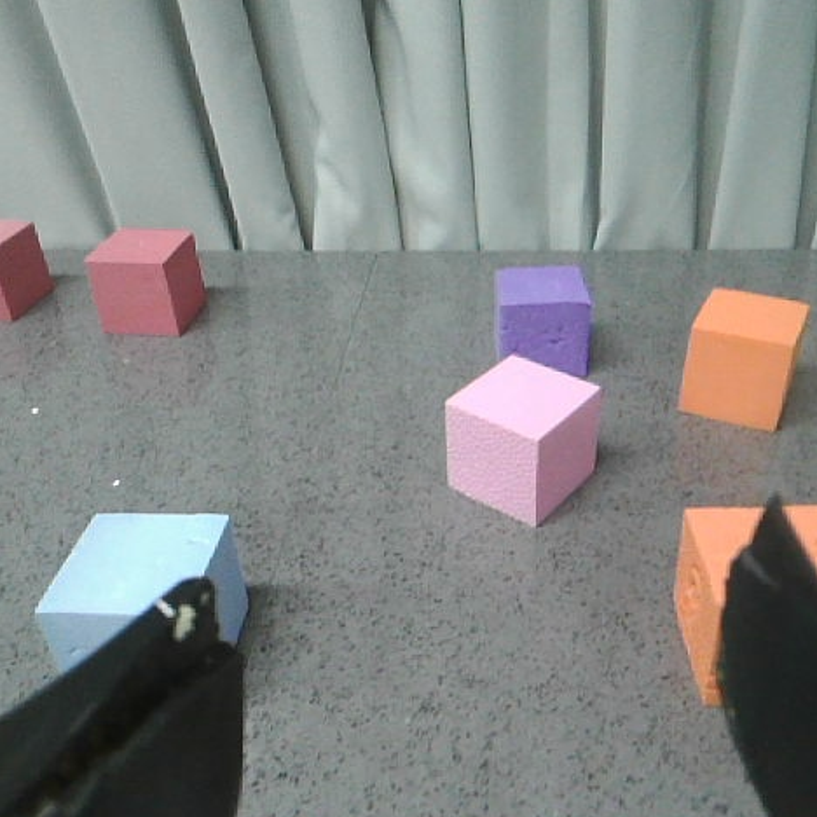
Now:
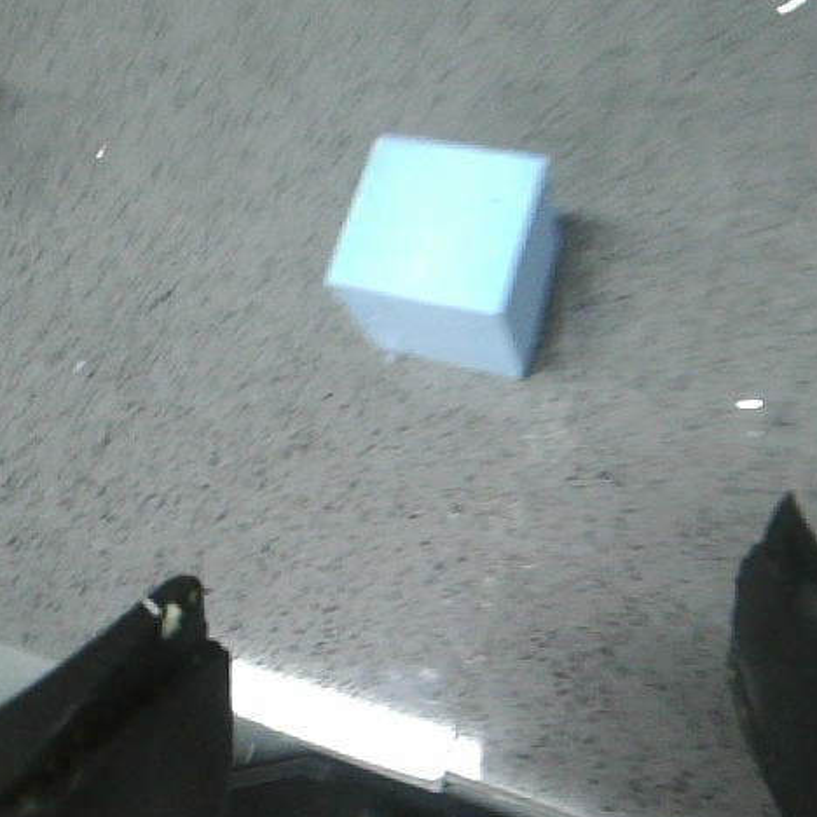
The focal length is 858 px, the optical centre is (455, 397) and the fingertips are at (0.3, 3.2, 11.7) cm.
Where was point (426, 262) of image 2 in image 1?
[122, 588]
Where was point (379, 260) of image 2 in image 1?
[82, 592]
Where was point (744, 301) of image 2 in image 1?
[395, 627]
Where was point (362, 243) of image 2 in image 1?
[70, 581]
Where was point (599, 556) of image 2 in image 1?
out of view
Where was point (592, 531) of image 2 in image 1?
out of view
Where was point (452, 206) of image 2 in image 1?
[153, 550]
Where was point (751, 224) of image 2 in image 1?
[398, 576]
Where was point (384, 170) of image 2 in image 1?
[97, 533]
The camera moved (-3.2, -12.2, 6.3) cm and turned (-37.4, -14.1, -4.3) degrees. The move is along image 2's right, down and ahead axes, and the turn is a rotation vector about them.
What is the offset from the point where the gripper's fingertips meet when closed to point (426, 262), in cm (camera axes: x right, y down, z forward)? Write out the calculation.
Match in image 1: (122, 588)
Lens distortion: small
With the camera's turn undone = (122, 588) rotated by (37.4, 14.1, 4.3) degrees = (346, -16)
Parallax in y = -16 - 262 = -278 px
Pixels from centre = -16 - 397 = -413 px
Depth = (focal length * move down - pixels from centre * move ahead) / parallax = (858 * (-12.2) - (-413) * 6.3) / (-278) = (-10467.6 - (-2601.9)) / (-278) = -7865.7 / (-278) = 28.3 cm
Right of the camera = (x - centre x) * depth / focal length = (426 - 455) * 28.3 / 858 = -1.0 cm
Down from the camera = (y - centre y) * depth / focal length = (262 - 397) * 28.3 / 858 = -4.5 cm
From the fingertips = (right, down, depth) - fingertips = (-1.0, -4.5, 28.3) - (0.3, 3.2, 11.7) = (-1.3, -7.7, 16.6) cm
Would closing now pinch that exact spot? no
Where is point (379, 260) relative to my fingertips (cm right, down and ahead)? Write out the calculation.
Match in image 1: (82, 592)
Lens distortion: small
With the camera's turn undone = (82, 592) rotated by (37.4, 14.1, 4.3) degrees = (309, -13)
Parallax in y = -13 - 260 = -273 px
Pixels from centre = -13 - 397 = -410 px
Depth = (focal length * move down - pixels from centre * move ahead) / parallax = (858 * (-12.2) - (-410) * 6.3) / (-273) = (-10467.6 - (-2583)) / (-273) = -7884.6 / (-273) = 28.9 cm
Right of the camera = (x - centre x) * depth / focal length = (379 - 455) * 28.9 / 858 = -2.6 cm
Down from the camera = (y - centre y) * depth / focal length = (260 - 397) * 28.9 / 858 = -4.6 cm
From the fingertips = (right, down, depth) - fingertips = (-2.6, -4.6, 28.9) - (0.3, 3.2, 11.7) = (-2.9, -7.8, 17.2) cm
Would closing now pinch that exact spot? no
